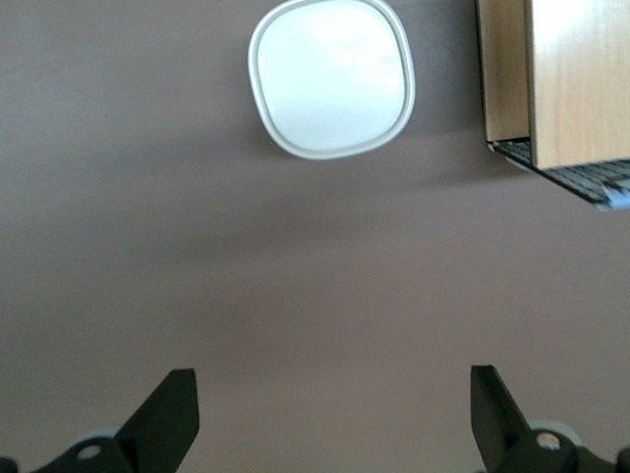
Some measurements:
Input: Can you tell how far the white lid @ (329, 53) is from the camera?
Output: 37.1 cm
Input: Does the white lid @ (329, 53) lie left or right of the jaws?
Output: Left
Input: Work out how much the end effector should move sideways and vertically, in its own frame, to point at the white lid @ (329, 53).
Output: 2.2 cm to the left, 14.5 cm up
